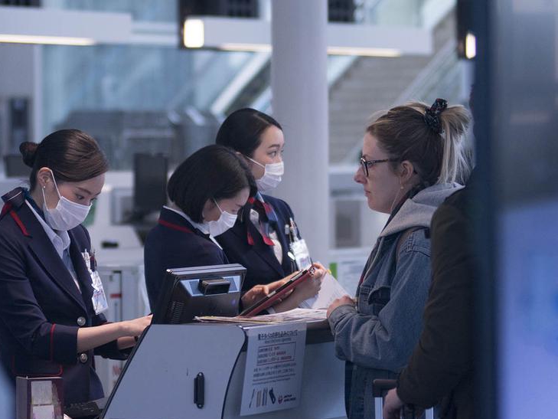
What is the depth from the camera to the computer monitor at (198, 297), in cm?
492.2
